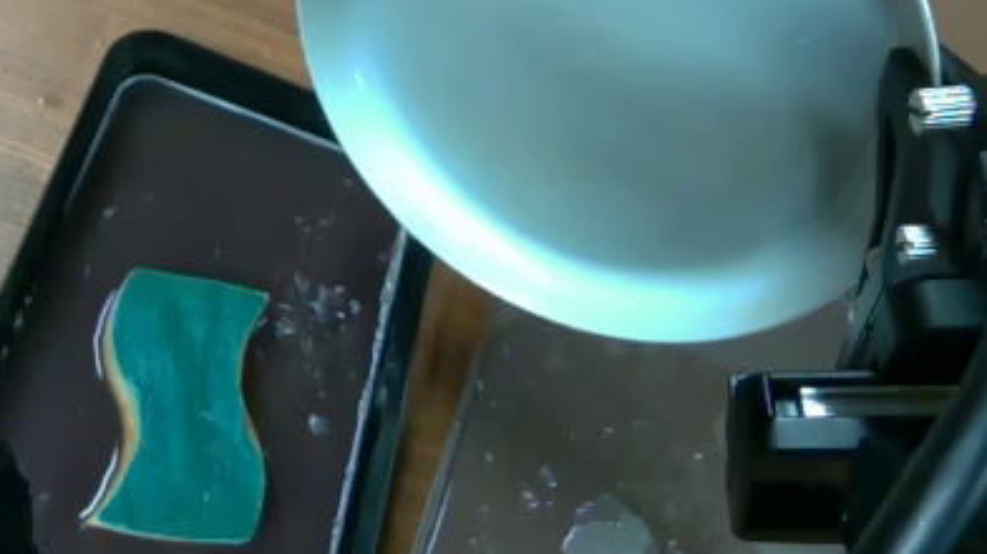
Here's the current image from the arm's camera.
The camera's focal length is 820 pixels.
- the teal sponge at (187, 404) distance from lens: 36.4 cm
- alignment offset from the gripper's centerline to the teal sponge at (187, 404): 11.1 cm to the left, then 17.4 cm down
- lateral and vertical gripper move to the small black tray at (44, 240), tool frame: 18.2 cm to the left, then 11.5 cm down
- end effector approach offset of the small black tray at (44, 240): 25.8 cm
